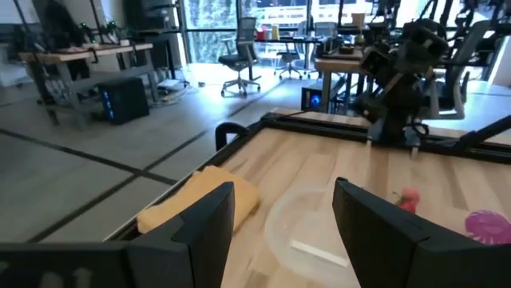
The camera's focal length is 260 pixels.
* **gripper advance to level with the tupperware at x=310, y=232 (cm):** 24.3
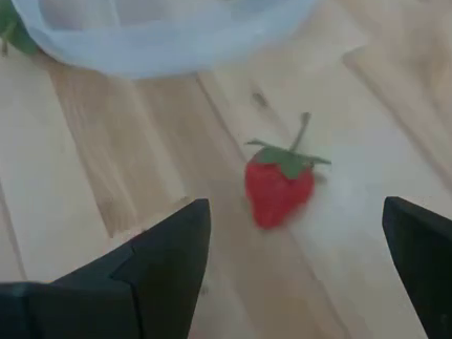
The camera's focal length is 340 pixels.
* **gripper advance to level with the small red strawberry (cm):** 4.7
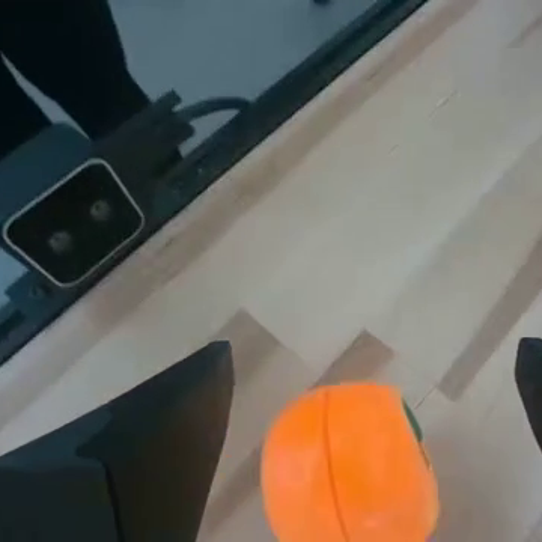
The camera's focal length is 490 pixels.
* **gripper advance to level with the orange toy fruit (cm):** 0.8
